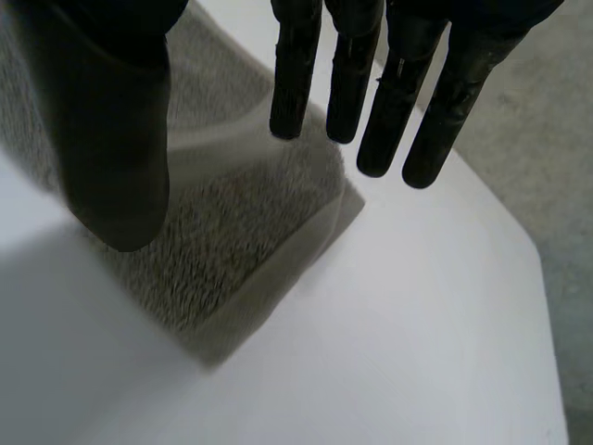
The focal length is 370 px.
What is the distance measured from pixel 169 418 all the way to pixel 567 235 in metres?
0.69

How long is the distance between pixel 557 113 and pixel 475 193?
0.17 m

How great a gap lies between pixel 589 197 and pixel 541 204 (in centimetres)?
6.5

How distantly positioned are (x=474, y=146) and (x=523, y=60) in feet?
0.47

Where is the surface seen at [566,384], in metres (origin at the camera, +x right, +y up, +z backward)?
(0.554, -0.334, -0.733)

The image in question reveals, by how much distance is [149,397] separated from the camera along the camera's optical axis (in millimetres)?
175

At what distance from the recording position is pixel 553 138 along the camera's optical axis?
57.0 centimetres

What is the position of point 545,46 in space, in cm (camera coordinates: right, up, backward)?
(36.8, 25.2, -52.8)

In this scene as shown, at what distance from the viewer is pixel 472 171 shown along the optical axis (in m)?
0.64

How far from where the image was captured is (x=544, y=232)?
0.63 m

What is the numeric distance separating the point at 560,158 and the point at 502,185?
0.09 meters

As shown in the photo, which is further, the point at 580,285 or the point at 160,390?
the point at 580,285

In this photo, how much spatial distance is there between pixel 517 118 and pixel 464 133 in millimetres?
80

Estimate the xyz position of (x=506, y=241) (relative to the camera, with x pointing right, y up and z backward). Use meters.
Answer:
(0.328, -0.034, -0.558)

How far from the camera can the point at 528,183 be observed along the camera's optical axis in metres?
0.61

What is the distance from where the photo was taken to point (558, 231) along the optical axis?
62.2 centimetres

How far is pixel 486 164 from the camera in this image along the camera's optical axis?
63.0cm

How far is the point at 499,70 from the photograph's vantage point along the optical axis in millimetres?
564

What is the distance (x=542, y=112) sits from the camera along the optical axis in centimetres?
56.2

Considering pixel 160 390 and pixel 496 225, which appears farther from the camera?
pixel 496 225
